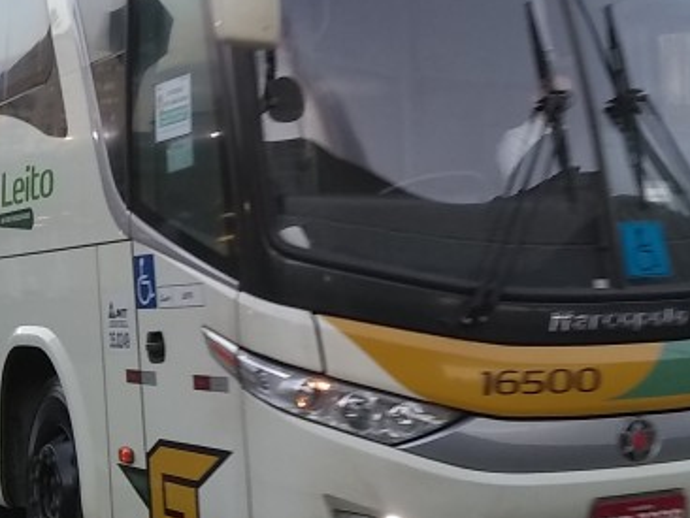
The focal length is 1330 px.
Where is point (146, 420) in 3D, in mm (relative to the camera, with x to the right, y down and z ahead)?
(-796, 648, 5355)

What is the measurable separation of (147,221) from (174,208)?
239mm

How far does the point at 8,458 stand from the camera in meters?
6.95

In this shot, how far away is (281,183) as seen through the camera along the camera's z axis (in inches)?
183

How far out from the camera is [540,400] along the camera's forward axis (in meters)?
4.57

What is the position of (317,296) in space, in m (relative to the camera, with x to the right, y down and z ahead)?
(-0.09, 0.13, 4.51)

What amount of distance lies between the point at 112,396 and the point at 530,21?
7.69 ft

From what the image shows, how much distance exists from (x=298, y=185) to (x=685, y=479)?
1722mm

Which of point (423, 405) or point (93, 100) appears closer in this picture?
point (423, 405)

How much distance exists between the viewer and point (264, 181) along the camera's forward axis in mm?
4635

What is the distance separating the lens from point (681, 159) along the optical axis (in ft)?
16.7

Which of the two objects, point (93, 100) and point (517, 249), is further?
point (93, 100)

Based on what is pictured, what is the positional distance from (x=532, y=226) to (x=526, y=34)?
779mm

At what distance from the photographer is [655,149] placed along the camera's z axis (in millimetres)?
5052

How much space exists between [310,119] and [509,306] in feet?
3.15

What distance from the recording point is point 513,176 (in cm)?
478

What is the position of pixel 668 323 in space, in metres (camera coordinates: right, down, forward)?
(1.16, 0.23, 4.84)

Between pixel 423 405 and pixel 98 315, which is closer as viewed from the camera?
pixel 423 405

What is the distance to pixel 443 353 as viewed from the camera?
14.7 ft

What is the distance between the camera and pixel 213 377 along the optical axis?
15.8 feet

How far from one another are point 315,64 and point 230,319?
0.96 meters
